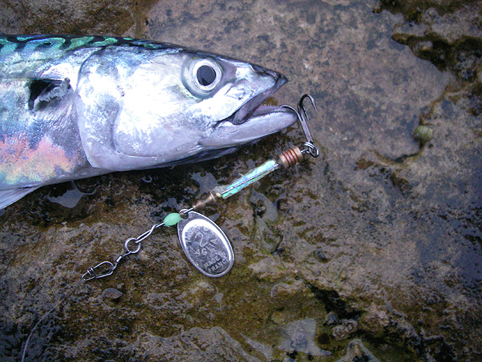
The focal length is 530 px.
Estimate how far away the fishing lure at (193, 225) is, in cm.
17.5
